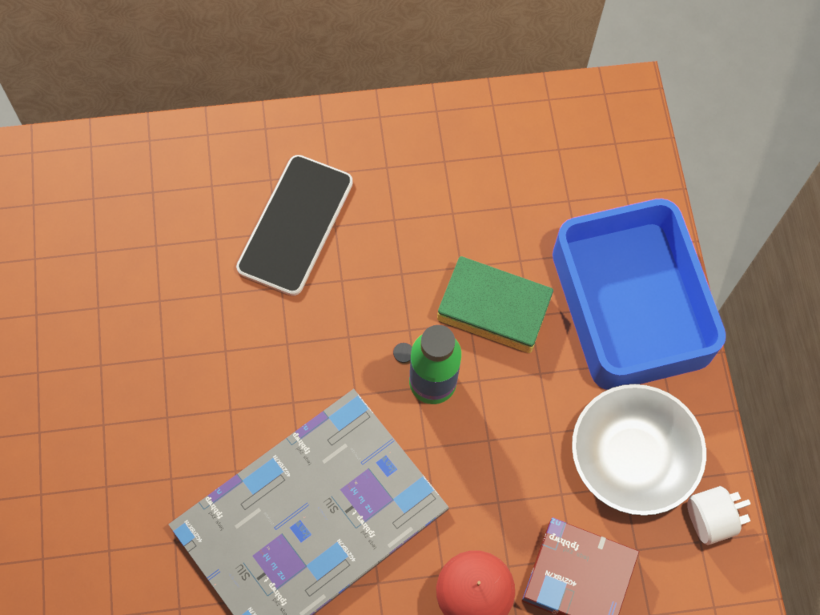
depth of the bottle @ <435, 365>
Report lengths in m. Number only.
1.13
If you measured straight from the box @ <579, 572> to the bottle @ <435, 365> with a ruler, what would you get in m? Number only.
0.23
From the camera's viewpoint, is the surface at <715, 292> closer in than the tray @ <637, 294>? (Y/N)
N
What is the Euclidean distance between the sponge @ <495, 304> and the surface at <271, 471> in m? Number only.
0.26
Let me know the depth of the sponge @ <495, 304>. Report lengths in m. Number only.
1.23
what is distance of the box @ <579, 572> to the camera
Report lengths in m. Number only.
1.14
